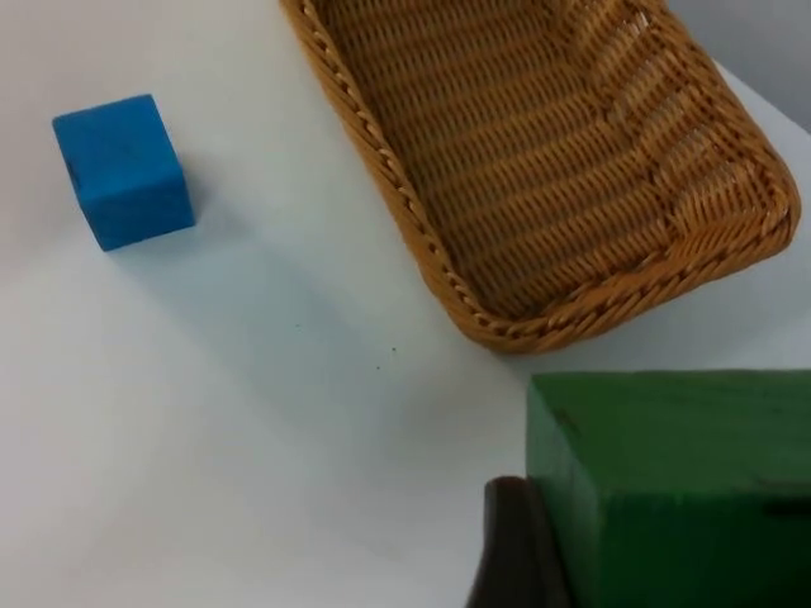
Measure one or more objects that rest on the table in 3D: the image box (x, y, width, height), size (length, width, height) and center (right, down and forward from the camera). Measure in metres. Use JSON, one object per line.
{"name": "blue cube", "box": [53, 95, 142, 156], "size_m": [0.053, 0.048, 0.050], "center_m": [-0.139, -0.063, 0.392]}

